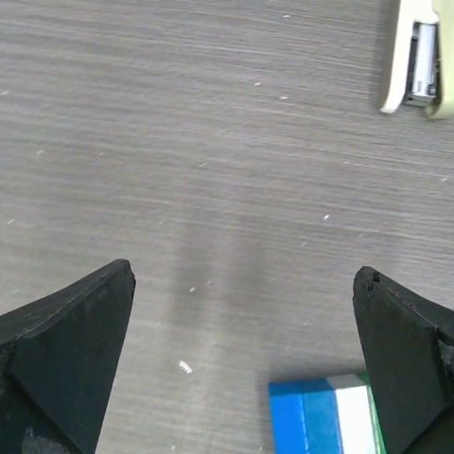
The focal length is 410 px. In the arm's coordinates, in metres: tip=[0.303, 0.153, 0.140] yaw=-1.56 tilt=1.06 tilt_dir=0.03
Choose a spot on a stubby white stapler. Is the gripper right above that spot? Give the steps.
Stubby white stapler: pixel (423, 78)
Going straight down, the gripper lands at: (252, 286)
Offset right in the image ≈ 0.113 m
Offset up in the image ≈ 0.135 m
Image right, in the arm's axes = (cos(yaw), sin(yaw)) = (cos(-1.56), sin(-1.56)) = (0.011, -1.000)
Image up, in the arm's axes = (-sin(yaw), cos(yaw)) = (1.000, 0.011)
Move = offset right × image right + offset up × image up = 0.113 × (0.011, -1.000) + 0.135 × (1.000, 0.011) = (0.136, -0.112) m
Goal = tip + move = (0.303, 0.153) + (0.136, -0.112) = (0.439, 0.041) m
Distance to move = √(0.136² + (-0.112)²) = 0.176 m
Lined up (within 0.02 m)? 0.176 ≥ 0.02, so no
